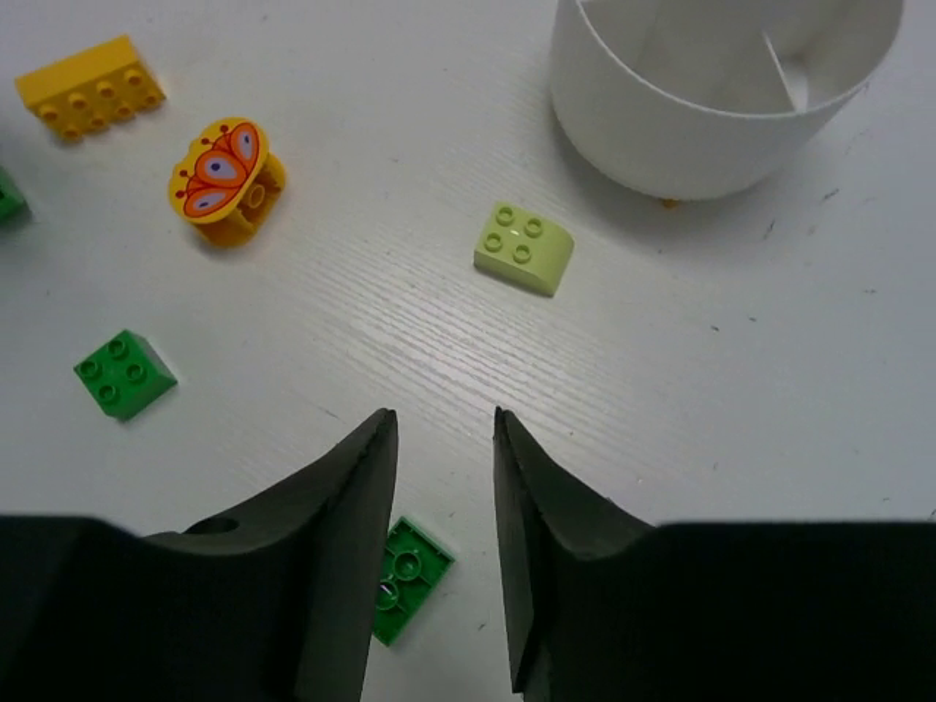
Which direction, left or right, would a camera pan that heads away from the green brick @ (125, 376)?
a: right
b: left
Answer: a
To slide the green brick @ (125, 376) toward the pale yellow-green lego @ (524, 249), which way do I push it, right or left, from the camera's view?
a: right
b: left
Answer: a
